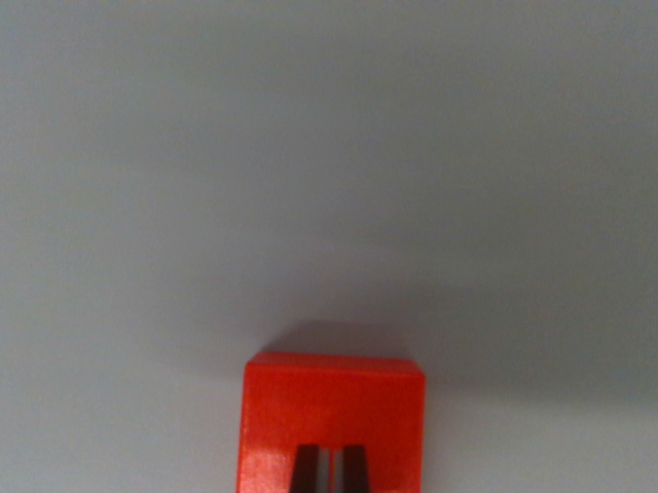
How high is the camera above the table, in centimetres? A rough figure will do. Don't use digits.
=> seventeen centimetres
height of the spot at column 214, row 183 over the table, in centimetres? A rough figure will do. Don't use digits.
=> zero centimetres
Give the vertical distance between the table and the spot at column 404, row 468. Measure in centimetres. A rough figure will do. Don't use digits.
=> two centimetres
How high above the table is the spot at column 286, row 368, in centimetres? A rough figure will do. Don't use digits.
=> two centimetres
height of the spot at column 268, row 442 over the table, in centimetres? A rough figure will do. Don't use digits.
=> two centimetres
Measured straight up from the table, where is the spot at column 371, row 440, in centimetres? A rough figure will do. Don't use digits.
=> two centimetres
